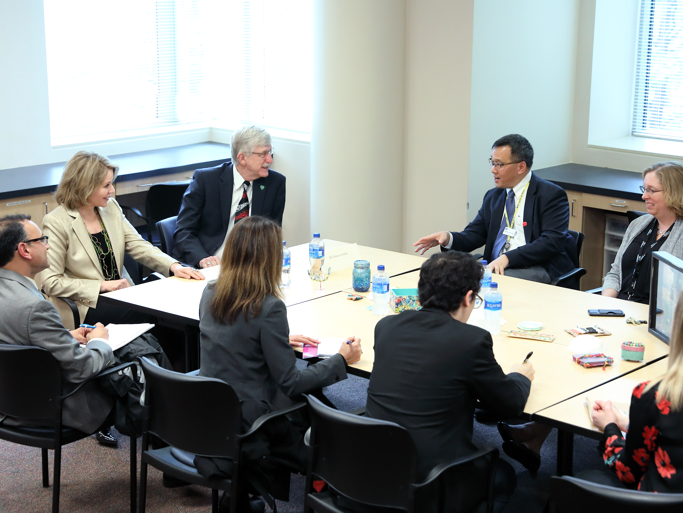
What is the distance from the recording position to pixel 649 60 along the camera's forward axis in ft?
19.6

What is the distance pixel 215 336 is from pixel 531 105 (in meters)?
3.76

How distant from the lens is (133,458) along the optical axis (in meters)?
3.09

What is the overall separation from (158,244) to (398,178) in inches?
72.3

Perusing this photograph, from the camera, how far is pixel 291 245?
21.7 feet

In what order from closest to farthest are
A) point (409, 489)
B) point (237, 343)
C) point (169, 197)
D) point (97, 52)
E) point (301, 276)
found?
point (409, 489) < point (237, 343) < point (301, 276) < point (169, 197) < point (97, 52)

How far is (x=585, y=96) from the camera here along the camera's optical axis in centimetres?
593

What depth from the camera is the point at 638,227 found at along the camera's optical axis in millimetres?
3935

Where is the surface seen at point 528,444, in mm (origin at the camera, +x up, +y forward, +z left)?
(-857, 3470, -854)

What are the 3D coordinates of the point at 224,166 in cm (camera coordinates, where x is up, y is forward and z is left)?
(57, 479, 74)

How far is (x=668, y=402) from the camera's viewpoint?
6.48ft

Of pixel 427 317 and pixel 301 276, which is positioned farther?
pixel 301 276

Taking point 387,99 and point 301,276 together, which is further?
point 387,99

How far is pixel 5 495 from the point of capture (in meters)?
3.27

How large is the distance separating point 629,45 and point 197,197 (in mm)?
3663

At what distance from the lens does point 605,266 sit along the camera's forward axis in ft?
18.5

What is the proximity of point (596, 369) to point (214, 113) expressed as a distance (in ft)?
17.0

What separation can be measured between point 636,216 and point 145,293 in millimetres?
2673

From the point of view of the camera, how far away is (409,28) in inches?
216

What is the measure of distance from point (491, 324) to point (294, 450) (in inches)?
37.7

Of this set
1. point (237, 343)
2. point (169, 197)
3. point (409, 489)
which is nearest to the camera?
point (409, 489)

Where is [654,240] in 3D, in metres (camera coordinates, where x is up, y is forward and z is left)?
(0.08, 3.85, -1.58)

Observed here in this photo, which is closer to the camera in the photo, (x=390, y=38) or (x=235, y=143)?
(x=235, y=143)
